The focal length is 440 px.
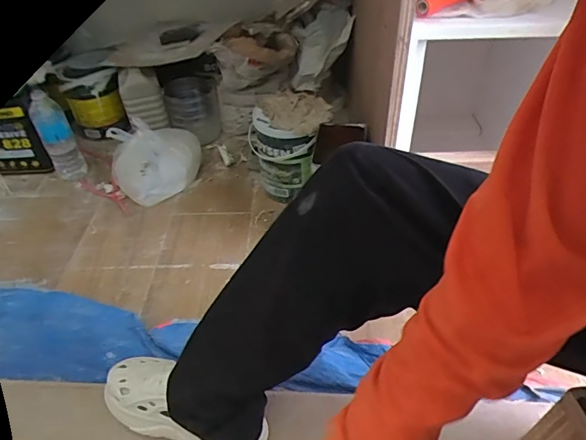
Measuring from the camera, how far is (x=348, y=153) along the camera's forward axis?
46.4cm

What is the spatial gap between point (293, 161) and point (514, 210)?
790 millimetres

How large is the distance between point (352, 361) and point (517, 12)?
2.128 feet

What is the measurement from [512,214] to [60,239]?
42.66 inches

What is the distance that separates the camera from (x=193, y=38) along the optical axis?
1.338 metres

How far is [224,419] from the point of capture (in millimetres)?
591

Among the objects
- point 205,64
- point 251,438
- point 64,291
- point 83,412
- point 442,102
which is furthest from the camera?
point 205,64

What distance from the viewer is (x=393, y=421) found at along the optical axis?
30.1 centimetres

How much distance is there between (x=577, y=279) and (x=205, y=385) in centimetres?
46.2

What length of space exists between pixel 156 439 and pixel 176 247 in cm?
45.4

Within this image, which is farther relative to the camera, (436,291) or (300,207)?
(300,207)

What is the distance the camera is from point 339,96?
1.380 m

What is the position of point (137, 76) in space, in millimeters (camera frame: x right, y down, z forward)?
(-451, -414, 1268)

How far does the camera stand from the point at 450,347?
29.5 cm

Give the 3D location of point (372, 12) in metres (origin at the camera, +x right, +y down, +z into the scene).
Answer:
(0.202, -0.527, 1.112)

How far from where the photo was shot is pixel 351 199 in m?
0.489

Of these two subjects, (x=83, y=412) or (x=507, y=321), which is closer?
(x=507, y=321)

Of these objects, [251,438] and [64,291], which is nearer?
[251,438]

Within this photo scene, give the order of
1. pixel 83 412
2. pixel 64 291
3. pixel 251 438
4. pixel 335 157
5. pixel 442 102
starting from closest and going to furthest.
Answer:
pixel 335 157 < pixel 251 438 < pixel 83 412 < pixel 64 291 < pixel 442 102

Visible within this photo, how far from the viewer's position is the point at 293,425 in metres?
0.676

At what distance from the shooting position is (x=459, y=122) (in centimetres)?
130.1

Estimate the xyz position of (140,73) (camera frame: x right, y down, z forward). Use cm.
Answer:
(-43.6, -41.9, 125.3)

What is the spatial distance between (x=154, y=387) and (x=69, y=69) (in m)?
1.067
